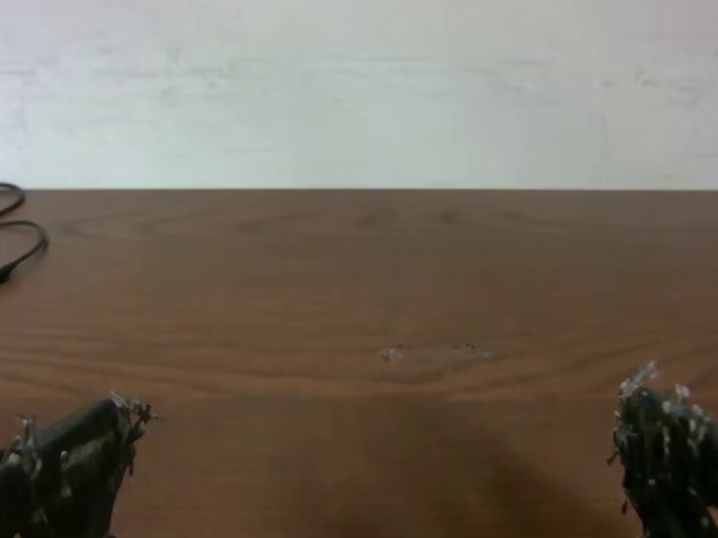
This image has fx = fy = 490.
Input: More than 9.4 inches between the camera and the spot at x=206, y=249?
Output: Yes
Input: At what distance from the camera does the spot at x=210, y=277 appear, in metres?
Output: Approximately 0.445 metres
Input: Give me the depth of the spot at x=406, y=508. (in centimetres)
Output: Approximately 25.6 centimetres
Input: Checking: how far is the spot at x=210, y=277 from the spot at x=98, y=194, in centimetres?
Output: Approximately 27.1 centimetres
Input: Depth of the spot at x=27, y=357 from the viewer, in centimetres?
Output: Approximately 35.7 centimetres
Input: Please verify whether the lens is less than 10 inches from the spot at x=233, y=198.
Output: No
